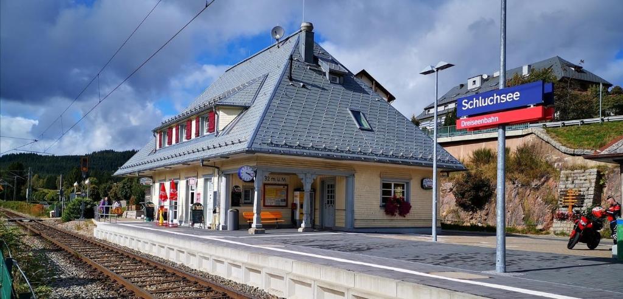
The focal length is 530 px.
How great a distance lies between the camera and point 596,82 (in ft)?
236

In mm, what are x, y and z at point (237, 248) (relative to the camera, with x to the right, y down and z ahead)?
(-1799, 2406, 12938)

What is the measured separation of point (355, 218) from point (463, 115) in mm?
12117

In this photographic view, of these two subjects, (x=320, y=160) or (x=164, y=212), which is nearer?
(x=320, y=160)

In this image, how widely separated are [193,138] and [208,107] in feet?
10.1

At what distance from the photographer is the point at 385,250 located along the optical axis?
1445 centimetres

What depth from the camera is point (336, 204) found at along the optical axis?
75.9 ft

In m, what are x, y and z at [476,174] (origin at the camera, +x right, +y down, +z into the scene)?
(11.70, 1.75, 37.81)

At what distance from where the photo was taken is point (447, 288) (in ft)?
24.9

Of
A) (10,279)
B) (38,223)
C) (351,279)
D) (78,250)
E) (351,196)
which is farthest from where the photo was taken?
(38,223)

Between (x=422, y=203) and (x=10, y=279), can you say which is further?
(x=422, y=203)

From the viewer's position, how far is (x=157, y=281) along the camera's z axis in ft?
38.9

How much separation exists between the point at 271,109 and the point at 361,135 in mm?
4379

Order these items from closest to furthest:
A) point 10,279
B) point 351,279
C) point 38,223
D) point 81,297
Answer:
point 10,279 → point 351,279 → point 81,297 → point 38,223

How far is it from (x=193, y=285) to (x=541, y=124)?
35.1m

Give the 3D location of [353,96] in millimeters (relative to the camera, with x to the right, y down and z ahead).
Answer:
(2094, -2636, 26328)

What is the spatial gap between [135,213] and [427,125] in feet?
132

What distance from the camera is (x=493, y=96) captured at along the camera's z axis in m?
10.3

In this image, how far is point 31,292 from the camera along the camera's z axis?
255 inches

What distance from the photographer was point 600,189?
29328mm

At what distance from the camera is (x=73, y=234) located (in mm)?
25734

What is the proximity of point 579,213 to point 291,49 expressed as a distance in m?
17.1

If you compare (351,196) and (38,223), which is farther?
(38,223)
